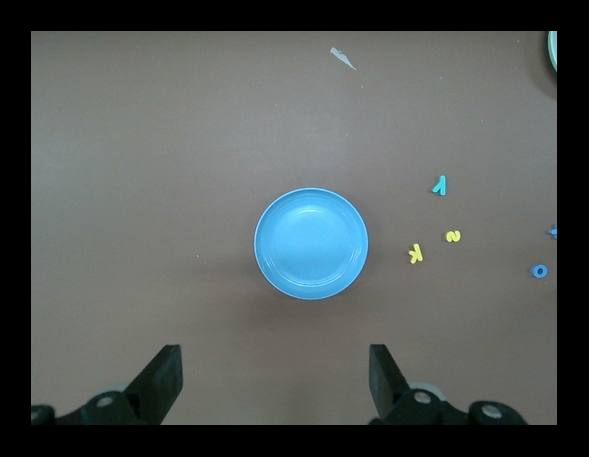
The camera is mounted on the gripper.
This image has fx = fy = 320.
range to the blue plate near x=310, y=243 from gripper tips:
41 centimeters.
